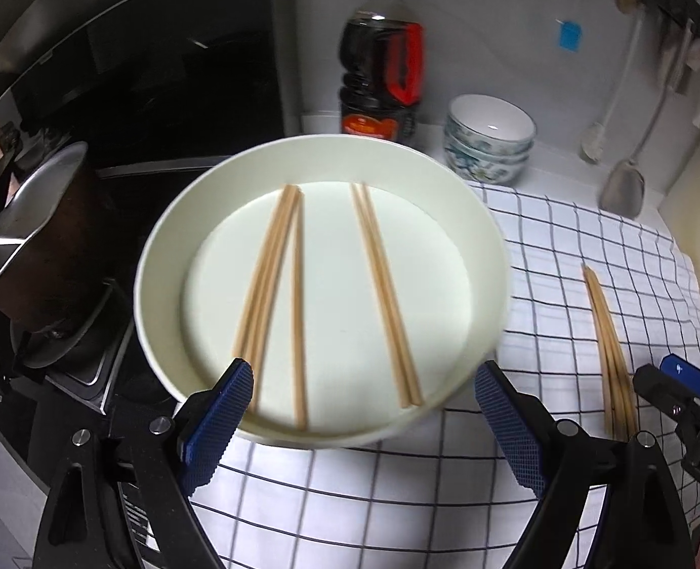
- the white cloth at (x=592, y=254) depth (from camera) (inches): 13
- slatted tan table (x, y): not visible
- the round white basin at (x=324, y=163) distance to camera (inches): 13
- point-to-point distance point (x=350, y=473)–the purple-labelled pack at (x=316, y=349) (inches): not in the image
